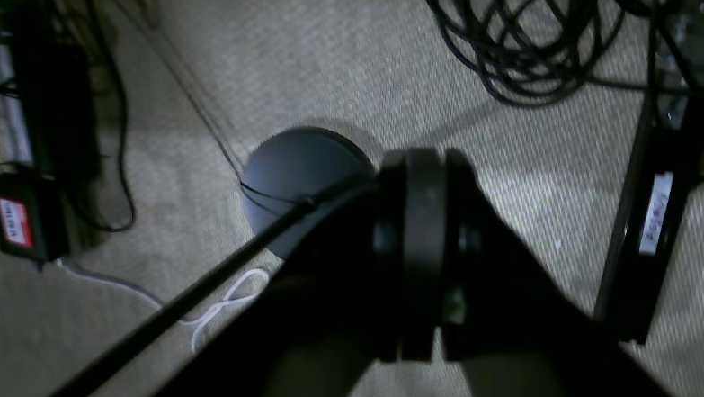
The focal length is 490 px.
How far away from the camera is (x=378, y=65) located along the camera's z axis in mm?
360

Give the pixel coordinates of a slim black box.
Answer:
(650,233)

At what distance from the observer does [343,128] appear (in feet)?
1.266

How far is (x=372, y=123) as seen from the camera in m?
0.376

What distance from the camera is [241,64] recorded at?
1.314 feet

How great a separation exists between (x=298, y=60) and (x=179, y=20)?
10.3cm

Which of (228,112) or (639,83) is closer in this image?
(639,83)

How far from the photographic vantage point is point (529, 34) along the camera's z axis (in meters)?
0.320

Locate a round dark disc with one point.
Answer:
(299, 170)

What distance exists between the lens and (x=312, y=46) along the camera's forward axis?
373 millimetres

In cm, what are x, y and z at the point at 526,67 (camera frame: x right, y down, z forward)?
(12.1, -9.1, 32.6)

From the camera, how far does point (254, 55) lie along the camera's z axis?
394 millimetres

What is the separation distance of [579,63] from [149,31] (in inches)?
13.13

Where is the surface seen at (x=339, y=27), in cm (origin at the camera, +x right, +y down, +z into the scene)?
(-0.7, -12.3, 36.1)

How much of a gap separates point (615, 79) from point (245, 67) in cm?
27.4

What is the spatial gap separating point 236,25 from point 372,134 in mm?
132

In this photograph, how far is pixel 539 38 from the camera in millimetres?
317
